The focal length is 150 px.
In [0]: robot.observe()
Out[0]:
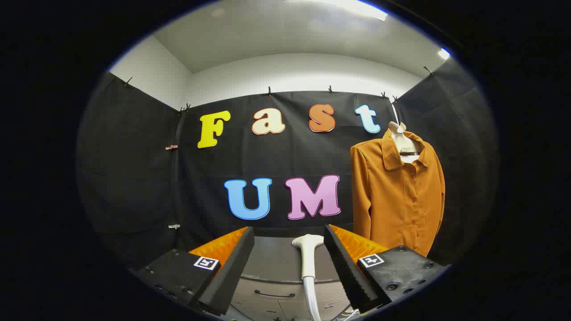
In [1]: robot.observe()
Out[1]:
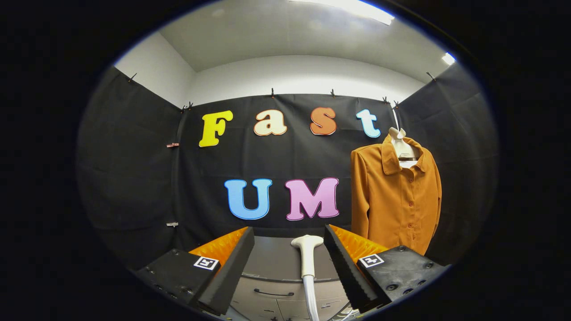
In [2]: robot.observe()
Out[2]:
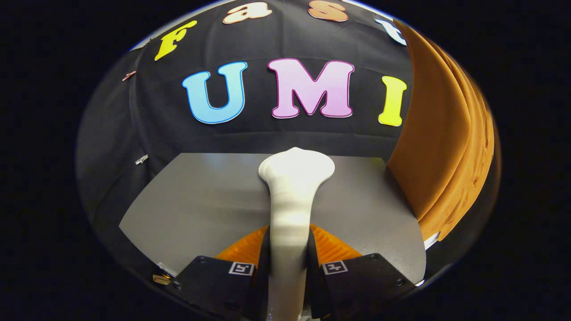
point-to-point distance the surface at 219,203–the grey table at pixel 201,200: 37 millimetres.
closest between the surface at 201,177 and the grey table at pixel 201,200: The grey table at pixel 201,200.
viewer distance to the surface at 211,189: 223 millimetres.
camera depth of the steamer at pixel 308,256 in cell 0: 336 millimetres.
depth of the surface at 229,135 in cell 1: 985 millimetres.
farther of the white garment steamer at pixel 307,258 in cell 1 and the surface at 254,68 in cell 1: The surface at 254,68 in cell 1.
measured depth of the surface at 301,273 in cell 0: 281 millimetres.
